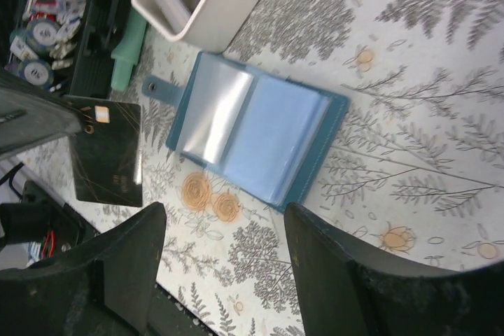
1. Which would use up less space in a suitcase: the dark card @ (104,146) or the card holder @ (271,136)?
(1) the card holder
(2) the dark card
2
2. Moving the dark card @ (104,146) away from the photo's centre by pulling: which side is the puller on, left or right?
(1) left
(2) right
1
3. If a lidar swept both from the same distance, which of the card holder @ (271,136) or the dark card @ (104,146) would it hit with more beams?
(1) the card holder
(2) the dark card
1
